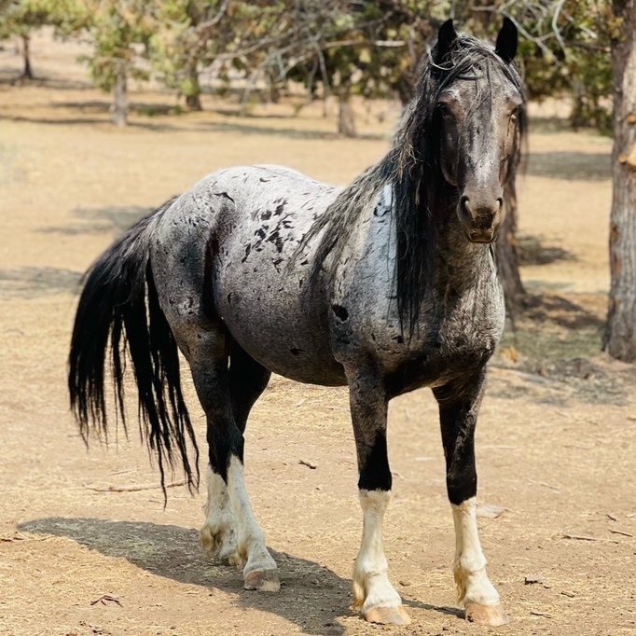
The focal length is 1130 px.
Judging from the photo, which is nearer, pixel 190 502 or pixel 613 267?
pixel 190 502

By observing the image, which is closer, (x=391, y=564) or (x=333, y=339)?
(x=333, y=339)

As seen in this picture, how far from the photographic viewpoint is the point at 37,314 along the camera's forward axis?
10.8 metres

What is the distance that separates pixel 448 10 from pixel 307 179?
627 cm

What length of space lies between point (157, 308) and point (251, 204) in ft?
2.47

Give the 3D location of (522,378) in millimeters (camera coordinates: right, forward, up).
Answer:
(1628, 9023, -478)

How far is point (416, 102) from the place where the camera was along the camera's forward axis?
3939mm

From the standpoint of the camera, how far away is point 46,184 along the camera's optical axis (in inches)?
882

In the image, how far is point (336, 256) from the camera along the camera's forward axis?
427 cm

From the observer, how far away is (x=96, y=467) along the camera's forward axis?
646 centimetres

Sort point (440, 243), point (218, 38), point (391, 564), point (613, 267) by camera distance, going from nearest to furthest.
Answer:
point (440, 243) < point (391, 564) < point (613, 267) < point (218, 38)

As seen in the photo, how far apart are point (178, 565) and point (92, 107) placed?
36160mm

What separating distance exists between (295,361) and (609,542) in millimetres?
1979

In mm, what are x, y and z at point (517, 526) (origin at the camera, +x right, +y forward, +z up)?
(1010, 5754, -1057)

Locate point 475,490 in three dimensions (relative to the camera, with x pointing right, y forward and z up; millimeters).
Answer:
(615, 4438, -677)

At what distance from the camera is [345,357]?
4.21 meters

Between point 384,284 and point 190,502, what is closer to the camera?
point 384,284

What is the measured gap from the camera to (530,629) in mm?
4262

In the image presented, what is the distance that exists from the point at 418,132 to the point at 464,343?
30.3 inches

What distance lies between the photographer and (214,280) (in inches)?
194

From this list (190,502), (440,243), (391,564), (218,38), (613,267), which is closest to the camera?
(440,243)

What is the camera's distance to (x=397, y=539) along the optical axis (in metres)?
5.44

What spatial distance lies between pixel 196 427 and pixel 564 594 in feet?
8.37
